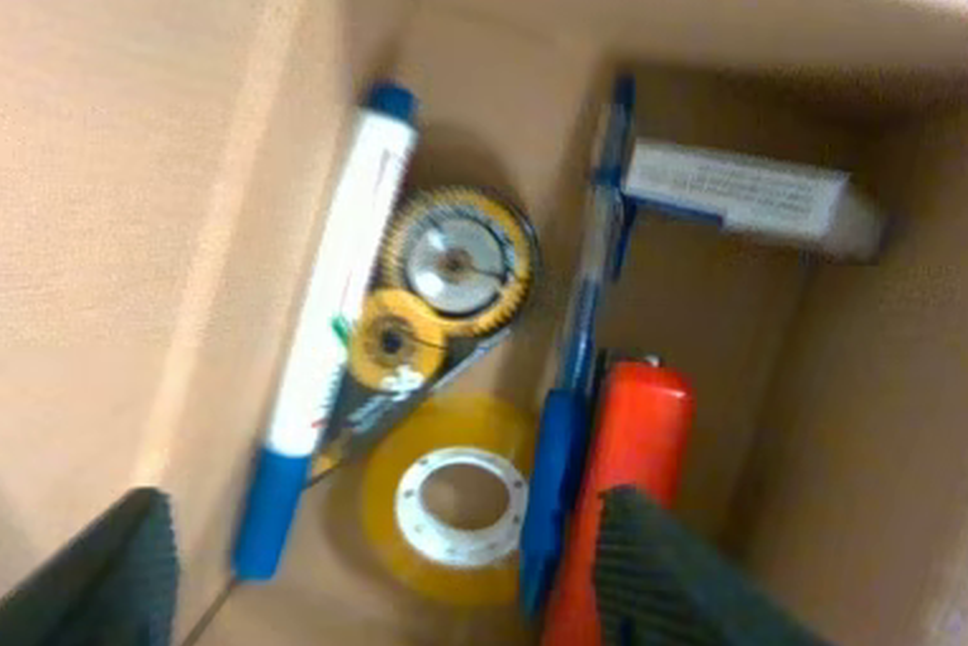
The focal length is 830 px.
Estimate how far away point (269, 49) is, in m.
0.146
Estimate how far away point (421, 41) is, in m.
0.240
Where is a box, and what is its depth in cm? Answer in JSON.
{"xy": [1, 11], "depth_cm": 17.0}
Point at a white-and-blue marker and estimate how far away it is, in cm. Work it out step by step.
Position in the image: (383, 135)
Edge pixels: (246, 578), (399, 87)
Span in pixels = √((399 − 246)² + (578 − 87)²) = 514 px
Actual span ≈ 14.2 cm
Distance = focal length × actual span ÷ span in pixels = 830 × 14.2 ÷ 514 = 22.9 cm
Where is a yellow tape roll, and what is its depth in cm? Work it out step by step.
Position in the image: (452, 561)
Edge pixels: (432, 599), (455, 395)
Span in pixels = √((455 − 432)² + (599 − 395)²) = 205 px
Actual span ≈ 5.8 cm
Distance = focal length × actual span ÷ span in pixels = 830 × 5.8 ÷ 205 = 23.5 cm
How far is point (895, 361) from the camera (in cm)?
17.9
